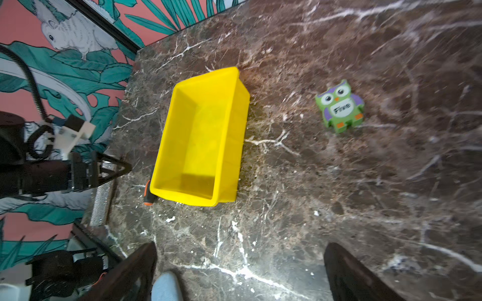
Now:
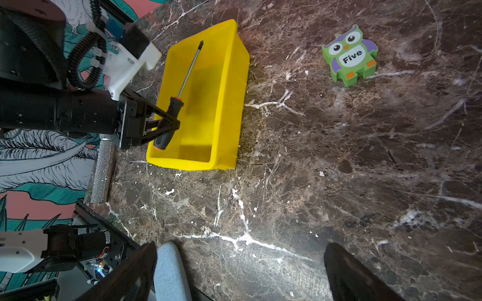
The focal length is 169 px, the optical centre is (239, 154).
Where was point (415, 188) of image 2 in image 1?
[400, 234]
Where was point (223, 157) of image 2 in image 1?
[224, 193]
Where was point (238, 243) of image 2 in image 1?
[237, 276]
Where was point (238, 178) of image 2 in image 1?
[238, 211]
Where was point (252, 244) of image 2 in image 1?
[251, 279]
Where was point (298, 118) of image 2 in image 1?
[294, 157]
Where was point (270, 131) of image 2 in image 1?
[268, 168]
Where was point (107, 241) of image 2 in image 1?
[104, 267]
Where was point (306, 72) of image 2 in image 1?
[301, 116]
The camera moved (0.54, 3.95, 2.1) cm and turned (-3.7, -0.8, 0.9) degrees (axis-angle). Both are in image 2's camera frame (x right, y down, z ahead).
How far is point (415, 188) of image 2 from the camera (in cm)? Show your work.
Match in image 1: (400, 234)
Lens distortion: small, but non-square pixels can throw off triangulation
Estimated depth ≈ 18.7 cm
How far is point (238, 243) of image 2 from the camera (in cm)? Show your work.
Match in image 1: (237, 276)
Lens distortion: small, but non-square pixels can throw off triangulation
Estimated depth ≈ 28.2 cm
